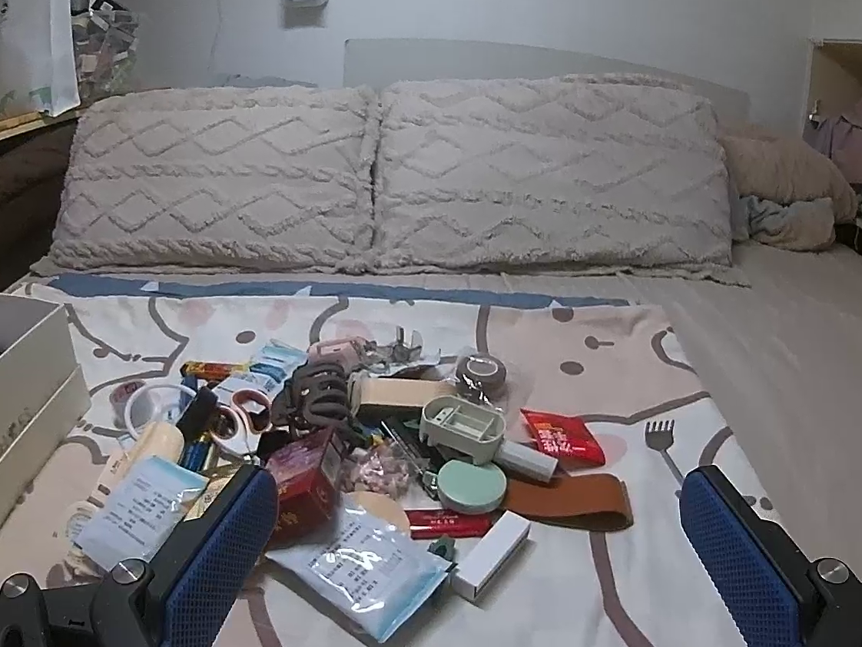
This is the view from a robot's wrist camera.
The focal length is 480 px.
Find the true width of the round green case. (in centimetres)
=> 4.9 centimeters.
From this vantage point, how far off is the brown strap? (in centimetres)
=> 32.1 centimeters.
I'd like the distance from the camera to the round green case. (in centimetres)
=> 32.2 centimeters.
